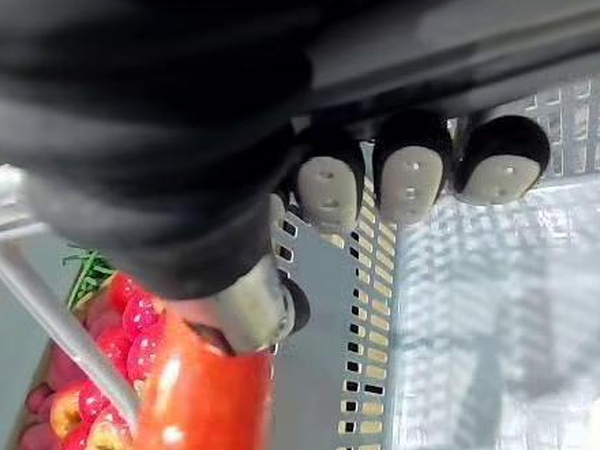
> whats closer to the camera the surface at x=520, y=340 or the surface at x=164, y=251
the surface at x=164, y=251
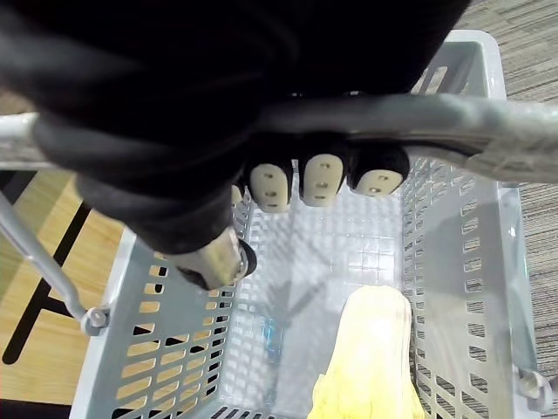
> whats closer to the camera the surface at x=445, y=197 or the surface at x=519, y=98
the surface at x=445, y=197
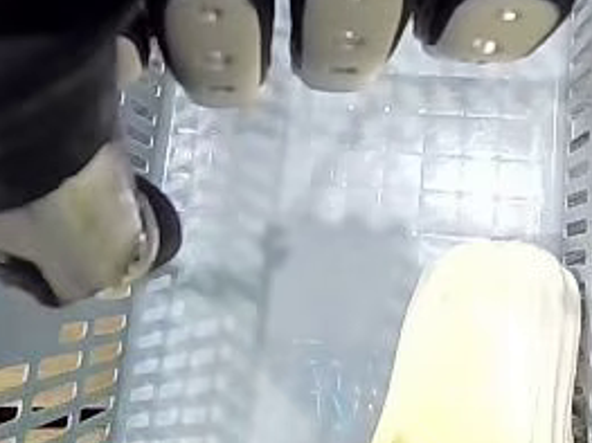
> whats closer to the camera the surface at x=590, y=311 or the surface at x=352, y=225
the surface at x=590, y=311
